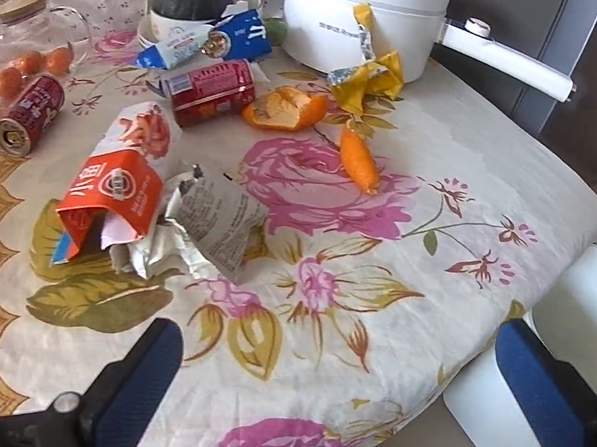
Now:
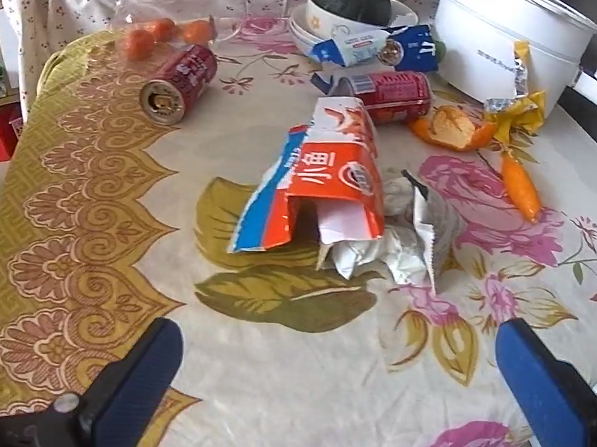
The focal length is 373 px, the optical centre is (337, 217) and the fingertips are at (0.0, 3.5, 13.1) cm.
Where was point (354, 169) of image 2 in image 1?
[114, 176]
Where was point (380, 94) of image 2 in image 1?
[197, 89]
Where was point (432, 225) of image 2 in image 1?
[182, 219]
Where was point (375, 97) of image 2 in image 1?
[193, 93]
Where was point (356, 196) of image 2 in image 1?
[107, 202]
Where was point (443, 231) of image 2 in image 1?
[213, 221]
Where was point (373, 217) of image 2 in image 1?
[130, 219]
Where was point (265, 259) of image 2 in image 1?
[81, 269]
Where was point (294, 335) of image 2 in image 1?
[98, 336]
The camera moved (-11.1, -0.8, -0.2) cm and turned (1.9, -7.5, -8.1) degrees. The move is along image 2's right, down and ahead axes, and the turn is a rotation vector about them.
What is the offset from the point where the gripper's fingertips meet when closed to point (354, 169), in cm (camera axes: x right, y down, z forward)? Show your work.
Same point in image 1: (114, 176)
Lens distortion: too large to triangulate
Depth by eye ≈ 21.0 cm
Right of the camera = (x - centre x) * depth / focal length = (354 - 337) * 21.0 / 373 = 1.0 cm
Down from the camera = (y - centre y) * depth / focal length = (169 - 217) * 21.0 / 373 = -2.7 cm
From the fingertips = (right, down, depth) - fingertips = (1.0, -2.7, 21.0) - (0.0, 3.5, 13.1) = (1.0, -6.2, 7.9) cm
If I closed now, would that point be between the fingertips? no
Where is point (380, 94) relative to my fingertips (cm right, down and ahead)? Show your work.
Same point in image 1: (197, 89)
Lens distortion: too large to triangulate
Depth by eye ≈ 33.7 cm
Right of the camera ≈ 4.0 cm
Down from the camera ≈ -11.6 cm
From the fingertips = (right, down, depth) - fingertips = (4.0, -11.6, 33.7) - (0.0, 3.5, 13.1) = (4.0, -15.1, 20.6) cm
If I closed now, would that point be between the fingertips? no
